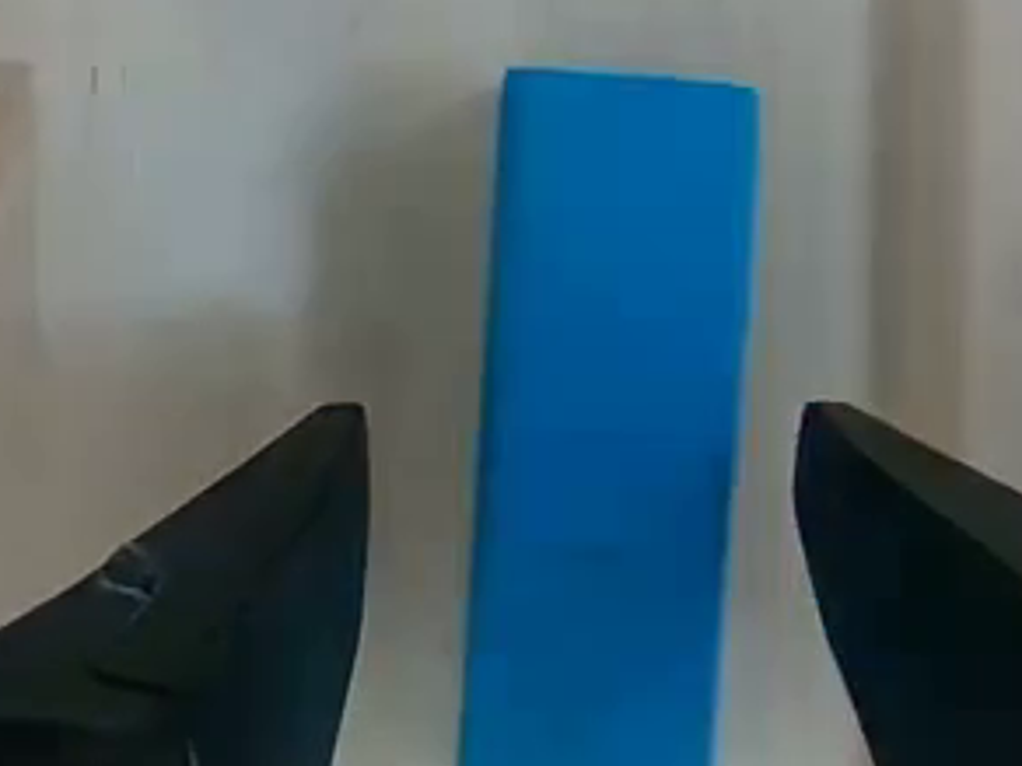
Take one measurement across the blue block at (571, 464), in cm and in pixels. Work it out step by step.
Physical size ≈ 2.3 cm
Edge pixels: (478, 458), (733, 475)
Apparent size = √((733 - 478)² + (475 - 458)²) = 256 px
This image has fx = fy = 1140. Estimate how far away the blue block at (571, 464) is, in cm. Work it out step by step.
Depth = focal length × physical size / apparent size = 1140 × 2.3 / 256 = 10.2 cm
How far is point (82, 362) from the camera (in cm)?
11.4
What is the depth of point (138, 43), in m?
0.113
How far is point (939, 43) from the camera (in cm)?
11.8
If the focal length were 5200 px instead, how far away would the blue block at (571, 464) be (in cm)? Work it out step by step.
Depth = focal length × physical size / apparent size = 5200 × 2.3 / 256 = 46.7 cm
